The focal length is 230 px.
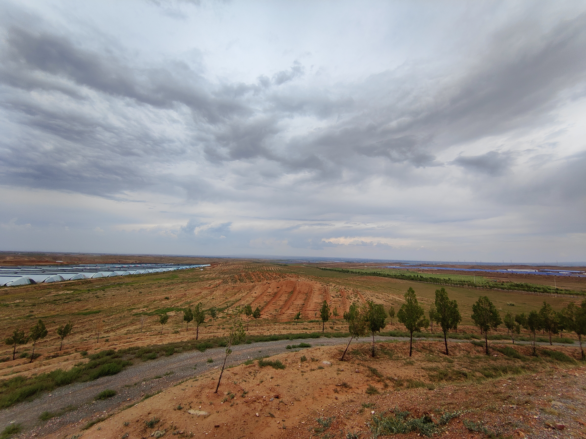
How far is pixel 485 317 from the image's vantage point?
84.4ft

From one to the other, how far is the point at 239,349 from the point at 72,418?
14184 mm

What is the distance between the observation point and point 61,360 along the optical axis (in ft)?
68.4

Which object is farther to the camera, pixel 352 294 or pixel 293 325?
pixel 352 294

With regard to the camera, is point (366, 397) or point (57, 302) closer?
point (366, 397)

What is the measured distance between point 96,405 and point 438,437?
18.9 metres

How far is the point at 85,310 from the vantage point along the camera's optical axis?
4741 cm

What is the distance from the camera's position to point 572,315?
2647 cm

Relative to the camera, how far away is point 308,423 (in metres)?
11.6

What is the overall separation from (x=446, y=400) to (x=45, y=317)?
61.7 metres

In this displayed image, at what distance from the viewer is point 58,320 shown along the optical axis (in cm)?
3897

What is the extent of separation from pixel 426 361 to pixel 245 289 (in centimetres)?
5577

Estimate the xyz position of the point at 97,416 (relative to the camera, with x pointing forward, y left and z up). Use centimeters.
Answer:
(1286, 1115, -1127)

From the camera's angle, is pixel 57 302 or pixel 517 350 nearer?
pixel 517 350

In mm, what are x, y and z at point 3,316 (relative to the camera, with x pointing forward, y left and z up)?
(41688, 53664, -18029)

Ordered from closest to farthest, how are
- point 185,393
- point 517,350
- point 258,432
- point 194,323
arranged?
point 258,432 < point 185,393 < point 517,350 < point 194,323

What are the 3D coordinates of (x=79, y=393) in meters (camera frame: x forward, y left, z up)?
(15.45, 14.66, -11.94)

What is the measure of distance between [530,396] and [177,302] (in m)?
60.4

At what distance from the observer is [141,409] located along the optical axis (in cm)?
1238

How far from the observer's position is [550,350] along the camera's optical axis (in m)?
26.2

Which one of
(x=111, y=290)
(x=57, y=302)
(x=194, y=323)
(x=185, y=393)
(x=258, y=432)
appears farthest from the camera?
(x=111, y=290)

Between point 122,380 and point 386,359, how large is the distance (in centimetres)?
2266

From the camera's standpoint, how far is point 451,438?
814 centimetres
